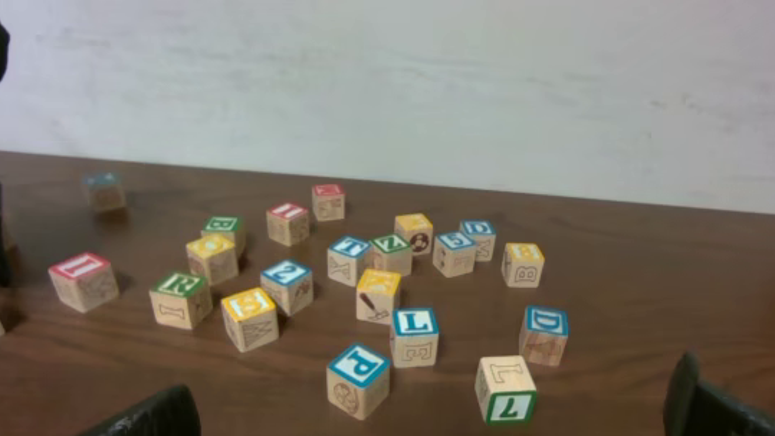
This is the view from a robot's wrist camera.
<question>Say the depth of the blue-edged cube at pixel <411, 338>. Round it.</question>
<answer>32cm.</answer>
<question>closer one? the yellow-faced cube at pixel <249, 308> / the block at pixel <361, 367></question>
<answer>The block.</answer>
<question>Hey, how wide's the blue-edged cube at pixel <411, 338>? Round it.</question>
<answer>3cm.</answer>
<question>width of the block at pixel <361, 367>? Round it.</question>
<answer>4cm.</answer>
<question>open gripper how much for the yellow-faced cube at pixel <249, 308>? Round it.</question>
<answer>3cm.</answer>
